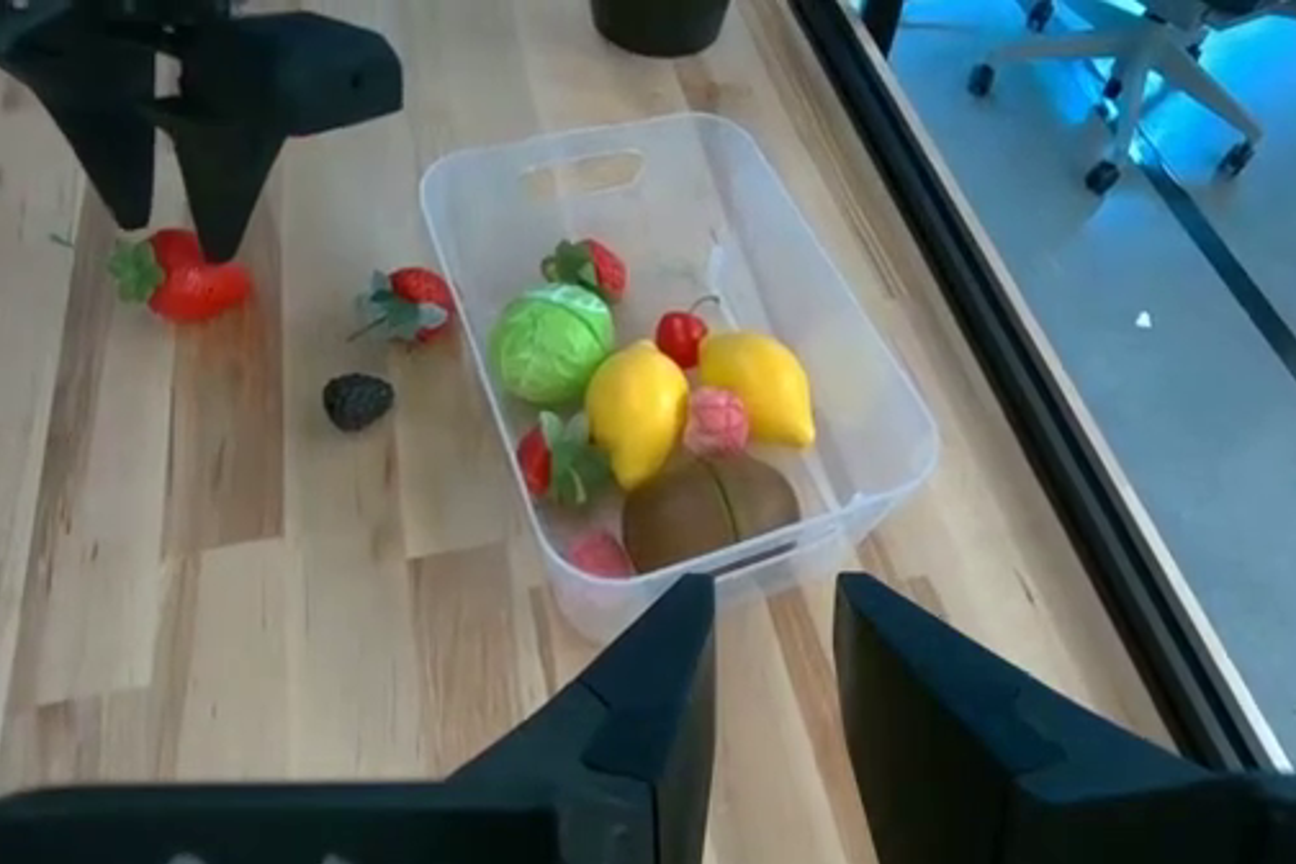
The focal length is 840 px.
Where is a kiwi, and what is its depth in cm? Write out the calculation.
Pixel: (711, 502)
Edges: (622, 529), (783, 476)
Span in the image = √((783 - 622)² + (529 - 476)²) = 169 px
Actual span ≈ 6.4 cm
Distance from the camera = focal length × actual span / span in the image = 840 × 6.4 / 169 = 31.8 cm
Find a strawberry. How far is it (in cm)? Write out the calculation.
Pixel: (585, 266)
Edges: (553, 254), (626, 279)
Span in the image = √((626 - 553)² + (279 - 254)²) = 77 px
Actual span ≈ 3.4 cm
Distance from the camera = focal length × actual span / span in the image = 840 × 3.4 / 77 = 37.1 cm
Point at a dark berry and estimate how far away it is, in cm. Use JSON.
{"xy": [358, 397], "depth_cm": 33.6}
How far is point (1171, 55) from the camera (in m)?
1.85
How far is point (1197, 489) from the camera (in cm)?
144.3
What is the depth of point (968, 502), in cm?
36.5
